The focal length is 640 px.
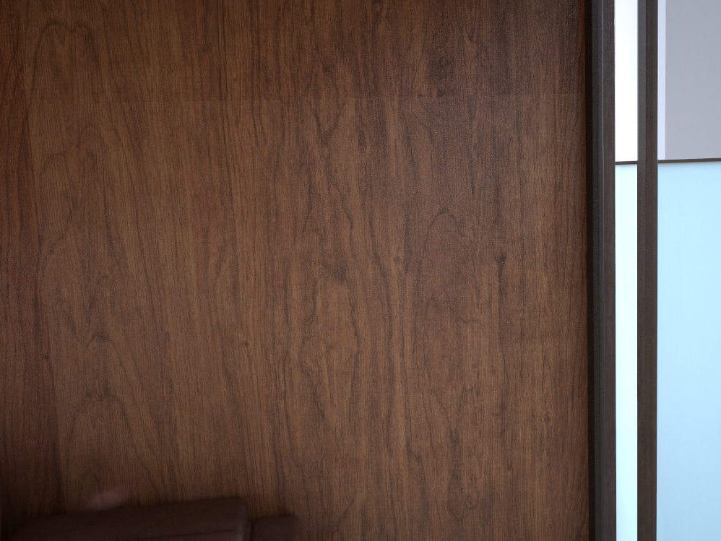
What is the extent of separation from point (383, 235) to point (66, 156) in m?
0.95

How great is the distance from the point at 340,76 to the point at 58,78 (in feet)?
2.63

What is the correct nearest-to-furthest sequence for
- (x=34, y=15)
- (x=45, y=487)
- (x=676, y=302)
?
(x=676, y=302) < (x=34, y=15) < (x=45, y=487)

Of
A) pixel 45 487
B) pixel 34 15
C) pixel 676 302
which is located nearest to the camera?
pixel 676 302

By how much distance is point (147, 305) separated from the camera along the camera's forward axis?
1924mm

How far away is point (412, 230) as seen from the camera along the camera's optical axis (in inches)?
78.6

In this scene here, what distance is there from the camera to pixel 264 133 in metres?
1.92

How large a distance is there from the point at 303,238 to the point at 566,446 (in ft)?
3.65

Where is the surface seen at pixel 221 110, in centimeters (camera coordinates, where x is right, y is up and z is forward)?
(-41, 47, 190)

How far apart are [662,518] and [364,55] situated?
1.57 metres

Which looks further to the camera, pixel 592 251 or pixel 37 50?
pixel 592 251

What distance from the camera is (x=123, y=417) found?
76.6 inches

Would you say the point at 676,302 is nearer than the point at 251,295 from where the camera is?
Yes

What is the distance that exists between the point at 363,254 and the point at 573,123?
789mm

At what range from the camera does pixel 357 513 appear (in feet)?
6.75

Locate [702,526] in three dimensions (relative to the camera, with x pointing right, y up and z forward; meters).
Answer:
(0.85, -0.63, 1.56)

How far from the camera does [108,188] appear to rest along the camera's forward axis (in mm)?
1881

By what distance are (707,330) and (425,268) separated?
0.81 m

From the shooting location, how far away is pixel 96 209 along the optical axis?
1.88m

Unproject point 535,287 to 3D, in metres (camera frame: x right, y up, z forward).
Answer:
(0.57, -0.06, 2.06)

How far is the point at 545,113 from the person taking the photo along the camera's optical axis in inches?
79.2

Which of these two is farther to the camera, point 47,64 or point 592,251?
point 592,251

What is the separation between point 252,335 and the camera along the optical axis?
1968mm
